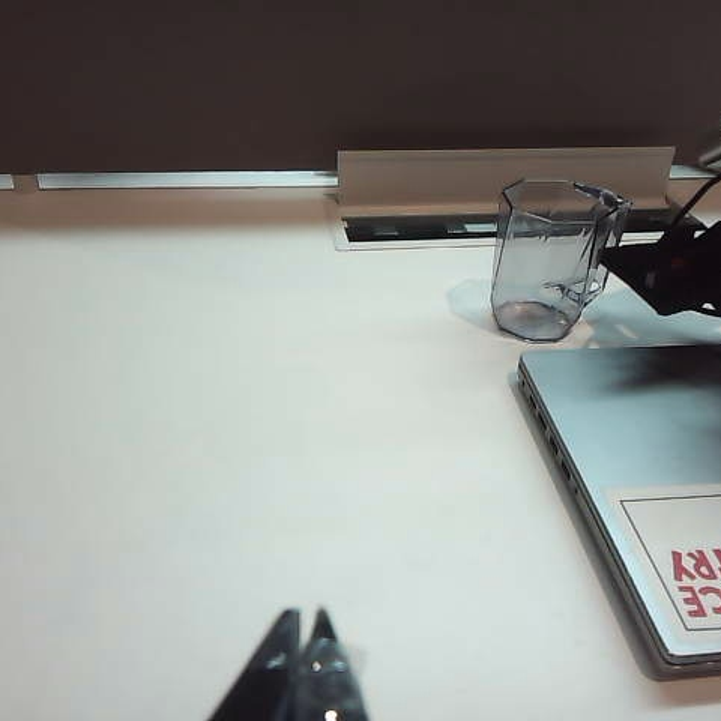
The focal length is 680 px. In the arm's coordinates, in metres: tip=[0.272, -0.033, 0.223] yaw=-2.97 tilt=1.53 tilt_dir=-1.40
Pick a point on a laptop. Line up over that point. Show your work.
Laptop: pixel (690, 452)
Going straight down, the gripper lands: below the image
Offset right in the image ≈ 0.192 m
Offset up in the image ≈ 0.250 m
Image right, in the arm's axes = (cos(yaw), sin(yaw)) = (cos(-2.97), sin(-2.97)) = (-0.985, -0.171)
Image up, in the arm's axes = (-sin(yaw), cos(yaw)) = (0.171, -0.985)
Move = offset right × image right + offset up × image up = 0.192 × (-0.985, -0.171) + 0.250 × (0.171, -0.985) = (-0.146, -0.279) m
New position = tip + move = (0.272, -0.033) + (-0.146, -0.279) = (0.126, -0.312) m
Distance to move = √((-0.146)² + (-0.279)²) = 0.315 m
Lined up before the move (within 0.02 m)? 0.315 ≥ 0.02, so no
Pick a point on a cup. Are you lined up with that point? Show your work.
Cup: pixel (555, 263)
Going straight down, the gripper lands: below the image
Offset right in the image ≈ 0.134 m
Offset up in the image ≈ 0.380 m
Image right, in the arm's axes = (cos(yaw), sin(yaw)) = (cos(-2.97), sin(-2.97)) = (-0.985, -0.171)
Image up, in the arm's axes = (-sin(yaw), cos(yaw)) = (0.171, -0.985)
Move = offset right × image right + offset up × image up = 0.134 × (-0.985, -0.171) + 0.380 × (0.171, -0.985) = (-0.067, -0.397) m
New position = tip + move = (0.272, -0.033) + (-0.067, -0.397) = (0.205, -0.430) m
Distance to move = √((-0.067)² + (-0.397)²) = 0.403 m
Lined up (within 0.02 m)? 0.403 ≥ 0.02, so no
